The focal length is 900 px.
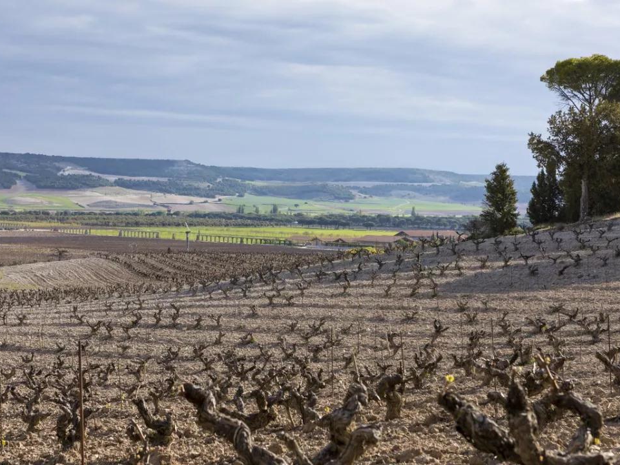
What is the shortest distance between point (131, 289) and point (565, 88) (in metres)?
26.9

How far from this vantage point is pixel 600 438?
33.8ft

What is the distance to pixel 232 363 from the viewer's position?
60.2 ft

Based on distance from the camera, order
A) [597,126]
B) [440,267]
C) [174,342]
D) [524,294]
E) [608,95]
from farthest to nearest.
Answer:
[608,95] > [597,126] > [440,267] > [524,294] > [174,342]

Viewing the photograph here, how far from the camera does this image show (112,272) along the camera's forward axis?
58839 millimetres

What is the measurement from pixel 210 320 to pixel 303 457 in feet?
65.6

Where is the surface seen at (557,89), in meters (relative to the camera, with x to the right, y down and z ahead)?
(14.28, -8.27, 52.00)

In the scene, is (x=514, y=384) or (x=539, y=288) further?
(x=539, y=288)

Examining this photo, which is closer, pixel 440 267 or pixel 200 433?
pixel 200 433

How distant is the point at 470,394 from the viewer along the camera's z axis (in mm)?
14651

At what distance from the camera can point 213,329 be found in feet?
88.0

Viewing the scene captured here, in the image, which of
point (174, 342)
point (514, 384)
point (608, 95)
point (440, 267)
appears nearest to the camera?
point (514, 384)

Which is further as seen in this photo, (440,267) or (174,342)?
(440,267)

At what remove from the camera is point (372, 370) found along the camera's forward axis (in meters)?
18.2

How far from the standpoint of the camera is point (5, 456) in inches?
495

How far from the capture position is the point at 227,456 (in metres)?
11.4

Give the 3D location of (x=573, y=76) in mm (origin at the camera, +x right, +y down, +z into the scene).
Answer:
(14818, -8781, 50646)

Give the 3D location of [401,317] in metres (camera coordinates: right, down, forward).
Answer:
(2.69, 2.50, 26.50)

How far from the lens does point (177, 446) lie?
1224cm

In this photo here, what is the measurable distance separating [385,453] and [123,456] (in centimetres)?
369

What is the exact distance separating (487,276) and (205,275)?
25039mm

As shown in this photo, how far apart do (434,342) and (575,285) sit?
10.2 metres

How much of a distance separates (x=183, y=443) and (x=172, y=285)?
110 ft
